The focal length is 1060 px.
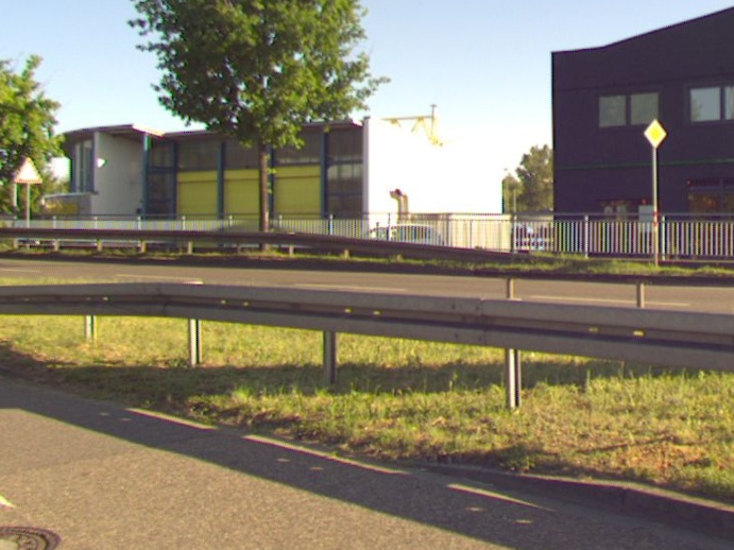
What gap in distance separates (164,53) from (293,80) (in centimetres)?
372

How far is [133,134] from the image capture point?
5179 cm

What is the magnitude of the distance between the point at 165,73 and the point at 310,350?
2046 centimetres

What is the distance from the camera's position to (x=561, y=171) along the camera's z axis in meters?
35.2

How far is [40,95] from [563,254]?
65.6ft

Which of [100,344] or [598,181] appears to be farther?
[598,181]

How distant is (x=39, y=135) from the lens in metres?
38.1

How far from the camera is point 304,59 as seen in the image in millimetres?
27305

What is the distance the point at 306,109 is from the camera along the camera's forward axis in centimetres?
2907

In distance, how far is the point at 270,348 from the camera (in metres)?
11.0

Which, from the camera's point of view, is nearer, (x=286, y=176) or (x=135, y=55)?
(x=135, y=55)

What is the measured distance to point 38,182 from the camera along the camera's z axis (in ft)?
123

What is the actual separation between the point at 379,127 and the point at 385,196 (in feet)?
19.3

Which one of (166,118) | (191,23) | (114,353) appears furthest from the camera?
(166,118)

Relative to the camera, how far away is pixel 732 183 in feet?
103

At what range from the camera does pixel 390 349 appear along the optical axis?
418 inches

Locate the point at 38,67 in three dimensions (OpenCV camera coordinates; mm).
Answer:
(-10668, -6773, 37451)

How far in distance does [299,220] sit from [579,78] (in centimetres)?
1778

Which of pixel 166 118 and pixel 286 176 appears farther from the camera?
pixel 286 176

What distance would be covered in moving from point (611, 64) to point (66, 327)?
957 inches

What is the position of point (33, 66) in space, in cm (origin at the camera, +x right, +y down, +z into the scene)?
(-1087, -683, 3751)

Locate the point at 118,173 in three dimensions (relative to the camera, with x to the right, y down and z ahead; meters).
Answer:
(-11.65, -4.85, 53.96)

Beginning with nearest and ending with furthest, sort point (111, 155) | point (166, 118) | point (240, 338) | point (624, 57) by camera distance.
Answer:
point (240, 338)
point (166, 118)
point (624, 57)
point (111, 155)
